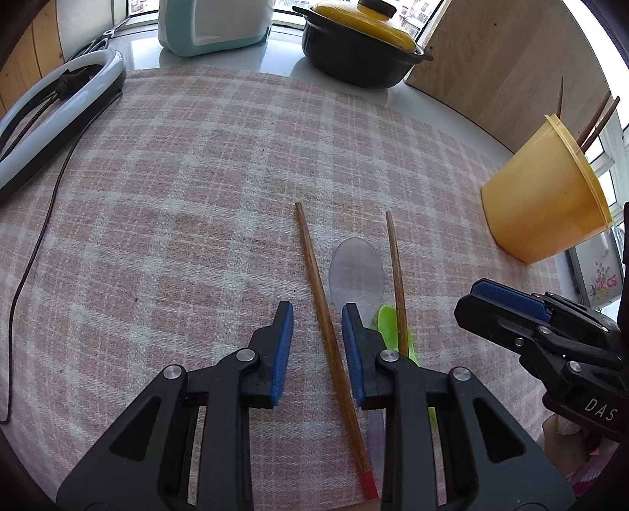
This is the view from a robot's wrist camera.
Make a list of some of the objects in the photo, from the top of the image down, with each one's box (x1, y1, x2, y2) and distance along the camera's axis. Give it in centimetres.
black pot: [292, 6, 433, 89]; 20.8 cm
wooden chopstick: [296, 202, 378, 500]; 11.6 cm
wooden chopstick: [386, 211, 409, 357]; 13.0 cm
clear plastic spoon: [329, 237, 385, 487]; 14.5 cm
green spoon: [377, 305, 437, 429]; 13.3 cm

